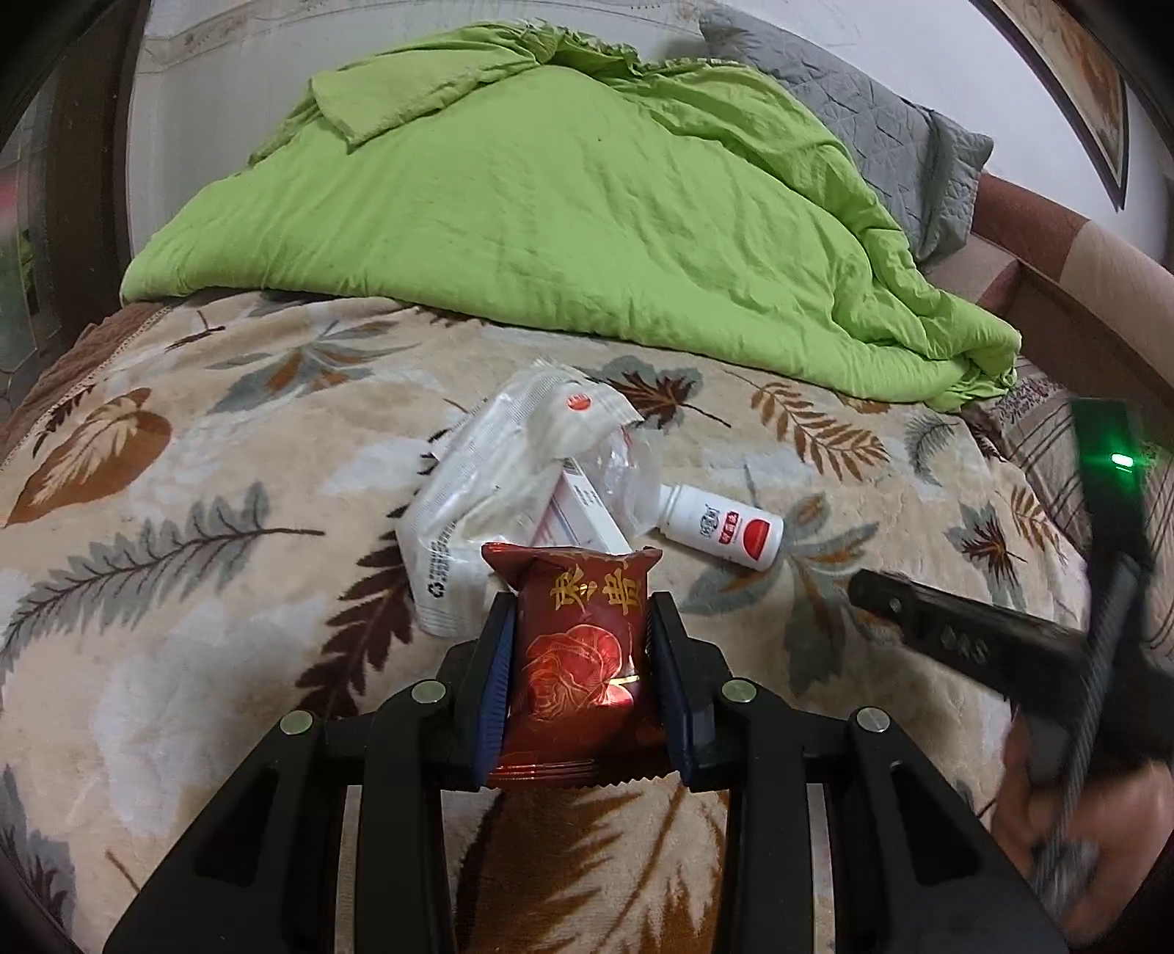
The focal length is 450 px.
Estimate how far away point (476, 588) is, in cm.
16.1
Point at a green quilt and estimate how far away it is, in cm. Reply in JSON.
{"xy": [573, 221], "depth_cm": 40.3}
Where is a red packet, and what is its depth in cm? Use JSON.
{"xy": [584, 654], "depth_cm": 9.3}
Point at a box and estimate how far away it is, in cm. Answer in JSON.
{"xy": [588, 514], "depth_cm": 17.1}
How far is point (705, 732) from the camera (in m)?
0.068
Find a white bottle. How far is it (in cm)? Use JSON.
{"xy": [723, 525], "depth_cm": 21.6}
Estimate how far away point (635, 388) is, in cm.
35.5
